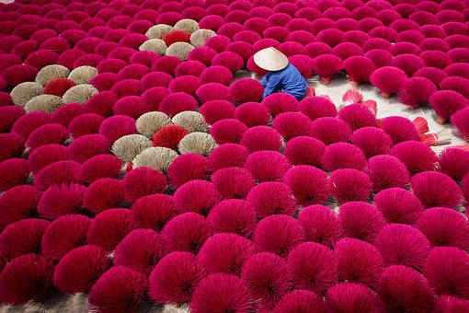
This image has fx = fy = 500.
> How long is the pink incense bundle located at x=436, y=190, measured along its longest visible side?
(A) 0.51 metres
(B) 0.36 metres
(A)
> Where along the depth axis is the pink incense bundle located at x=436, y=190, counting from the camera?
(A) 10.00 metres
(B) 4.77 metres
(B)
